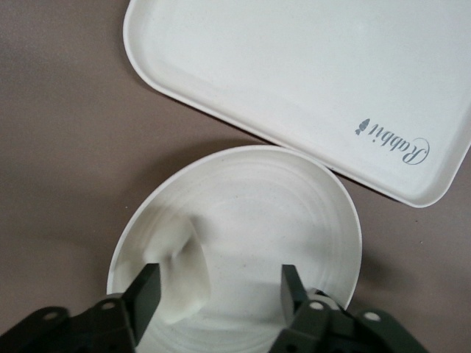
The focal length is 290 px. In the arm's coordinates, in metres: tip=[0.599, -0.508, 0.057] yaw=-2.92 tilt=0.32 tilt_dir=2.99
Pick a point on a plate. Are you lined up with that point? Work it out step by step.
Plate: pixel (266, 207)
Spot straight below the gripper: (205, 254)
Offset right in the picture ≈ 0.051 m
Offset up in the picture ≈ 0.026 m
Picture right, in the arm's axes = (cos(yaw), sin(yaw)) = (cos(-2.92), sin(-2.92)) = (-0.976, -0.220)
Picture up, in the arm's axes = (-sin(yaw), cos(yaw)) = (0.220, -0.976)
Move = offset right × picture right + offset up × picture up = 0.051 × (-0.976, -0.220) + 0.026 × (0.220, -0.976) = (-0.044, -0.037) m
Goal = tip + move = (0.599, -0.508) + (-0.044, -0.037) = (0.555, -0.545) m
Length of the move = √((-0.044)² + (-0.037)²) = 0.057 m
Lined up (within 0.02 m)? 0.057 ≥ 0.02, so no
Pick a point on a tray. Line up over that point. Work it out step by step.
Tray: pixel (355, 84)
Spot straight below the gripper: (205, 254)
Offset right in the picture ≈ 0.127 m
Offset up in the picture ≈ 0.121 m
Picture right, in the arm's axes = (cos(yaw), sin(yaw)) = (cos(-2.92), sin(-2.92)) = (-0.976, -0.220)
Picture up, in the arm's axes = (-sin(yaw), cos(yaw)) = (0.220, -0.976)
Move = offset right × picture right + offset up × picture up = 0.127 × (-0.976, -0.220) + 0.121 × (0.220, -0.976) = (-0.097, -0.146) m
Goal = tip + move = (0.599, -0.508) + (-0.097, -0.146) = (0.502, -0.654) m
Length of the move = √((-0.097)² + (-0.146)²) = 0.175 m
Already lined up (within 0.02 m)? 0.175 ≥ 0.02, so no
